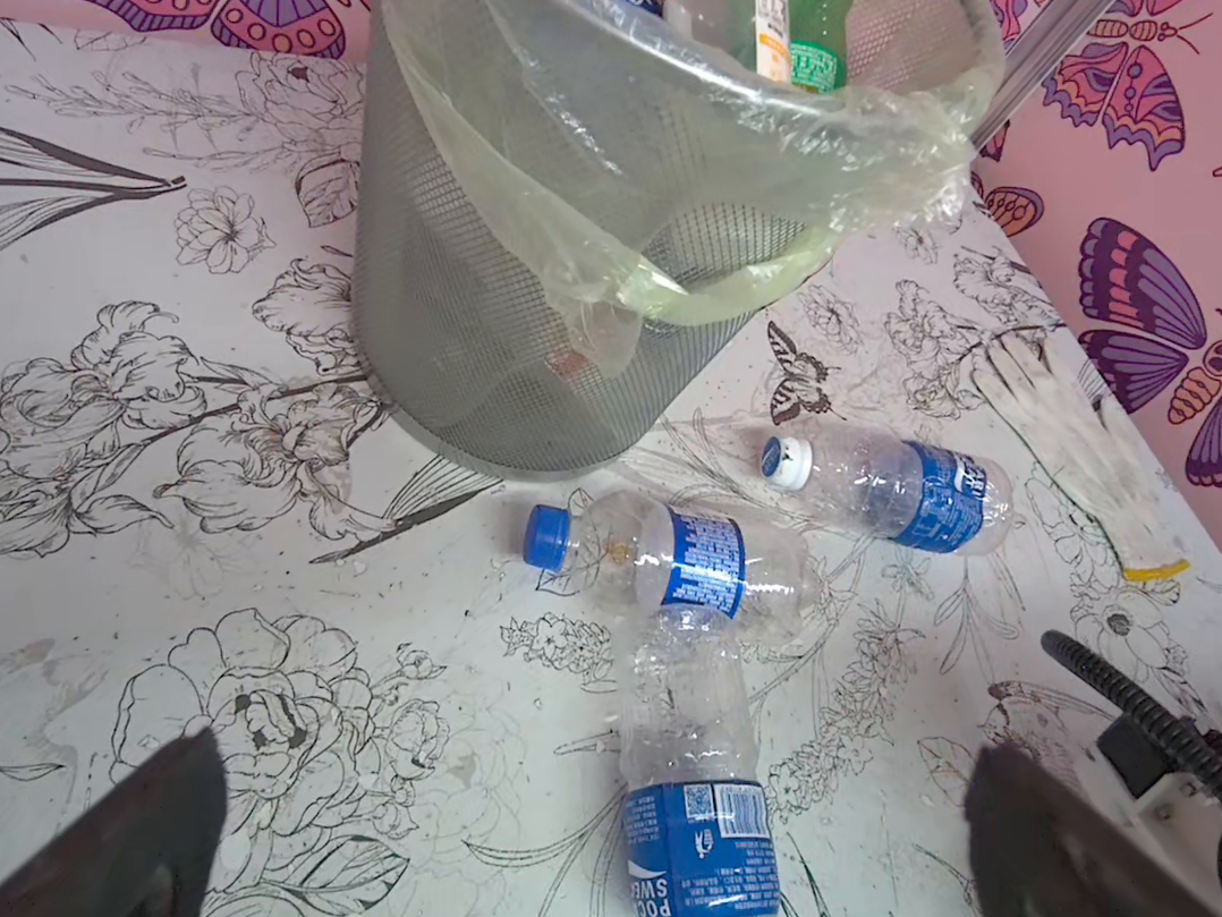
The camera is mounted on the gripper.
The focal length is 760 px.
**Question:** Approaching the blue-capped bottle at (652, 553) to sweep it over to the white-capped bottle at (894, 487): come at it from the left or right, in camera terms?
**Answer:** left

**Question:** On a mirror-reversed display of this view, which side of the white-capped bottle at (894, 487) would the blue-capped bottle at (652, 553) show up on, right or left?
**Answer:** right

